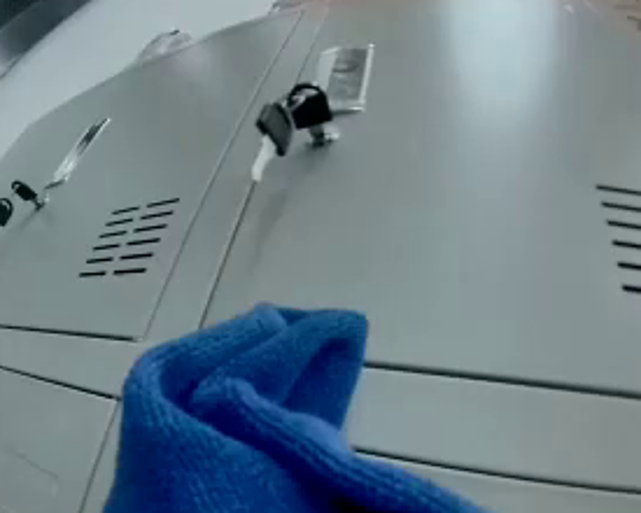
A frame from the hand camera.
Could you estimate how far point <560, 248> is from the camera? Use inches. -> 5.4 inches
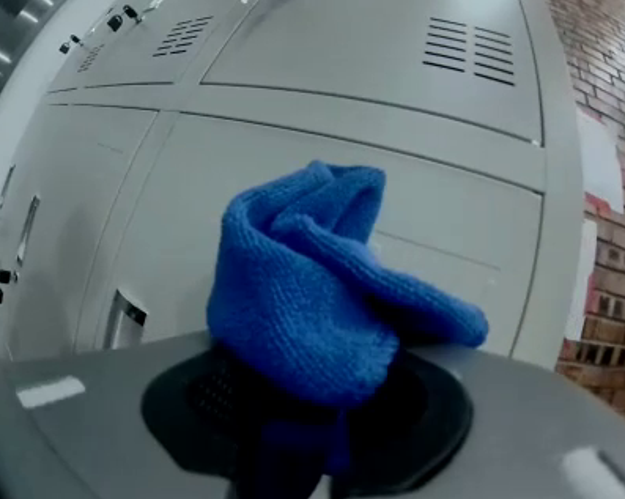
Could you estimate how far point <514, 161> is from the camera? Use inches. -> 4.0 inches
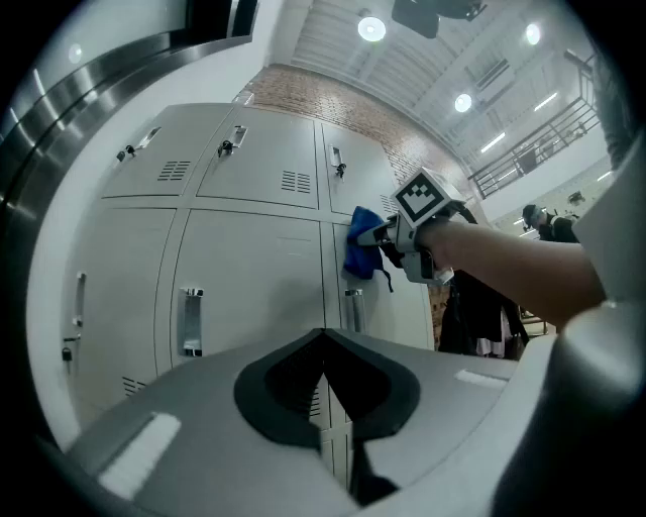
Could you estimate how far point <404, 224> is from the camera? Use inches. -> 7.9 inches
